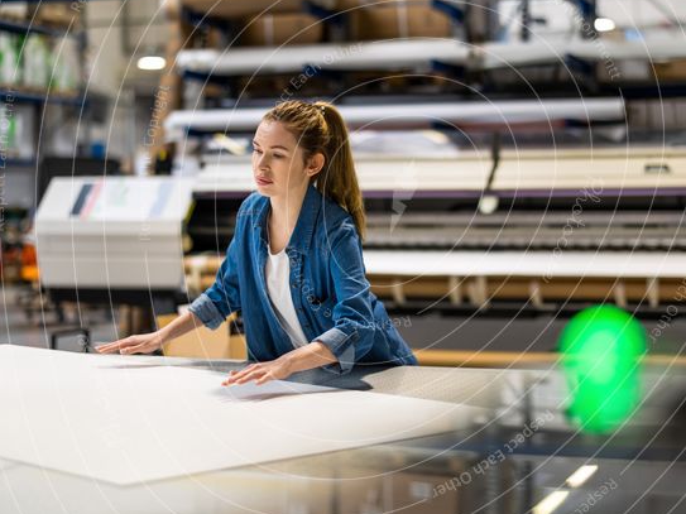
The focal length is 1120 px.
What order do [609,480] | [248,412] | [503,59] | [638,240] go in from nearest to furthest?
[609,480] → [248,412] → [638,240] → [503,59]

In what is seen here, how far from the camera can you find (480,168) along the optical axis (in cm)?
500

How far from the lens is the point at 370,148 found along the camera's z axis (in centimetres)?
556

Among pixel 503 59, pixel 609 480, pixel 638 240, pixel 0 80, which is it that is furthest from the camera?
pixel 0 80

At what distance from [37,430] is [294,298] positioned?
782 mm

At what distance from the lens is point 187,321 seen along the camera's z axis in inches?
96.4

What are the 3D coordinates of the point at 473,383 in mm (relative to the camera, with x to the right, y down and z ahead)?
(248, 240, 2131)

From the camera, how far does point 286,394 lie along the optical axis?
2.00 metres

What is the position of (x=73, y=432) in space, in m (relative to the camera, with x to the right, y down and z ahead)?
(-0.41, 0.27, 1.75)

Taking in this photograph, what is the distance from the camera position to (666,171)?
15.3 feet

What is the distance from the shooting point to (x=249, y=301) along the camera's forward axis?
97.3 inches

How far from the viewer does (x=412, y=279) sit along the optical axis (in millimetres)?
5057

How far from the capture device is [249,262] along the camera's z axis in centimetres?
248

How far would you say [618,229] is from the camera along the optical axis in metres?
4.84

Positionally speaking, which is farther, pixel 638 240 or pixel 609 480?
pixel 638 240

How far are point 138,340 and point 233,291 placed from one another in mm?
270

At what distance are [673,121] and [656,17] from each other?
36.5 feet

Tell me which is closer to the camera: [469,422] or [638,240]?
[469,422]

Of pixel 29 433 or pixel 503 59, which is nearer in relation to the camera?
pixel 29 433

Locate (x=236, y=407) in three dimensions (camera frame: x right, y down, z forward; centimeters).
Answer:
(-18, 25, 190)

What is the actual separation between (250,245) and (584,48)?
3317 mm

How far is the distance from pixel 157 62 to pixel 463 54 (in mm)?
11864

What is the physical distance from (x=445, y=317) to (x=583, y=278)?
1426mm
